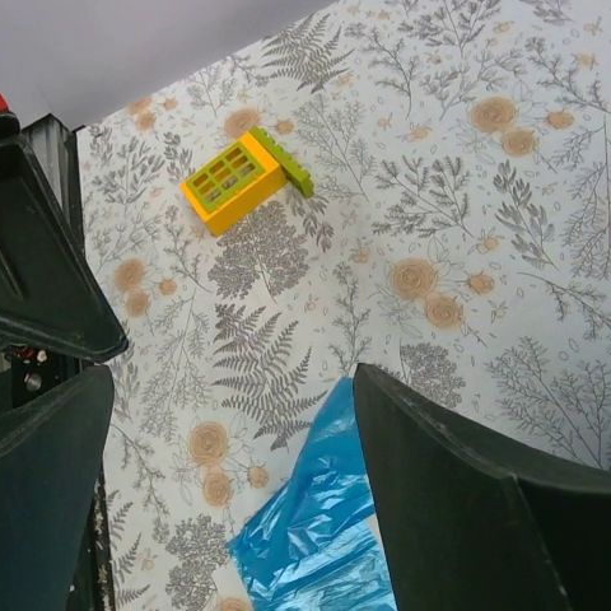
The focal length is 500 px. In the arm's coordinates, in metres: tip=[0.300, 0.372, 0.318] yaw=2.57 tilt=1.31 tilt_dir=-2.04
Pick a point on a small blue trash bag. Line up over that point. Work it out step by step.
Small blue trash bag: at (308, 553)
Going straight down, the gripper lands at: (363, 477)
Gap right in the image ≈ -0.048 m
Gap up in the image ≈ -0.056 m
Image right, in the arm's axes = (cos(yaw), sin(yaw)) = (cos(2.57), sin(2.57)) = (-0.841, 0.541)
Image up, in the arm's axes = (-sin(yaw), cos(yaw)) = (-0.541, -0.841)
Move = gap right · image right + gap up · image up = -0.048 · (-0.841, 0.541) + (-0.056) · (-0.541, -0.841) = (0.071, 0.021) m
New position = tip + move = (0.300, 0.372) + (0.071, 0.021) = (0.371, 0.393) m
Distance to move = √(0.071² + 0.021²) = 0.074 m
Lined up to begin with (within 0.02 m)? 0.074 ≥ 0.02, so no
